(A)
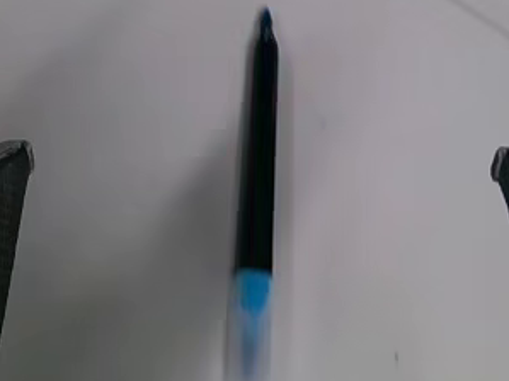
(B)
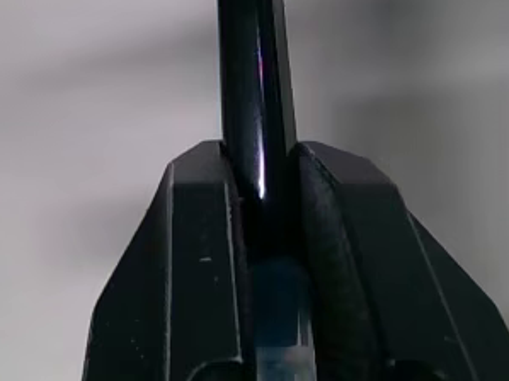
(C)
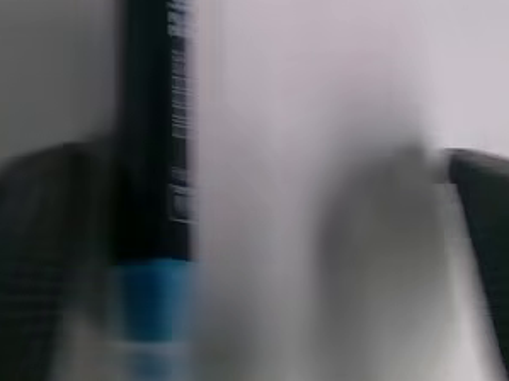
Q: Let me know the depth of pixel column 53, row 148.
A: roughly 8.7 centimetres
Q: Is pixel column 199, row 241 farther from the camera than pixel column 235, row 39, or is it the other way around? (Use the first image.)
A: pixel column 235, row 39
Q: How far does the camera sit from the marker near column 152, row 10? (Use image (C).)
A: roughly 9.2 centimetres
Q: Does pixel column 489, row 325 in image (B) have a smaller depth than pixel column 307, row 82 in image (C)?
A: yes
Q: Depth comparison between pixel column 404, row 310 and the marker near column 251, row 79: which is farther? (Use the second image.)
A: the marker near column 251, row 79
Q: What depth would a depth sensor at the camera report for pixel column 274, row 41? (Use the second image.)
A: roughly 10.0 centimetres
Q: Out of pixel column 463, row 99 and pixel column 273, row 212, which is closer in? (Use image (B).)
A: pixel column 273, row 212
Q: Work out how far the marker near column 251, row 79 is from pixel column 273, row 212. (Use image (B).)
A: roughly 2.0 centimetres
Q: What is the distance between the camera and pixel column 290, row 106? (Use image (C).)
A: roughly 10.9 centimetres
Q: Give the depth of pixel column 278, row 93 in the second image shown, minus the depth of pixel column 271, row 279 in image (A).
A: -11.1 centimetres
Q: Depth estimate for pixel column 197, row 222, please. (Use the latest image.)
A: roughly 10.5 centimetres
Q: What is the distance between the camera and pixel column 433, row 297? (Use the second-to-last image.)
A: roughly 6.8 centimetres
